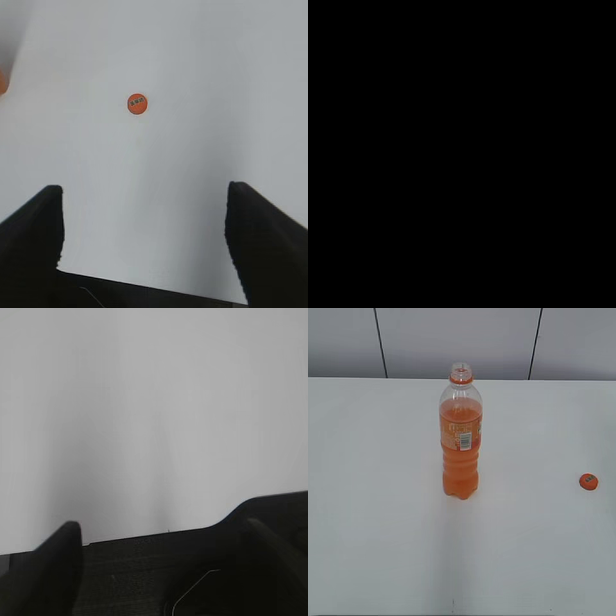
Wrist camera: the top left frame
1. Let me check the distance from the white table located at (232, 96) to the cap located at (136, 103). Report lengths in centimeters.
It comes to 14.5cm.
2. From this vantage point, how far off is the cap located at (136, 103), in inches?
17.9in.
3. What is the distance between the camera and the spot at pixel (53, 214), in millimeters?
106mm, roughly.
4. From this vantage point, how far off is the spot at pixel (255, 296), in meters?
It's about 0.099m away.
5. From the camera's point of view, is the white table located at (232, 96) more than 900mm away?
No.
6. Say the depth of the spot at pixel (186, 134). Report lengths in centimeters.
The camera is 45.8cm from the spot at pixel (186, 134).
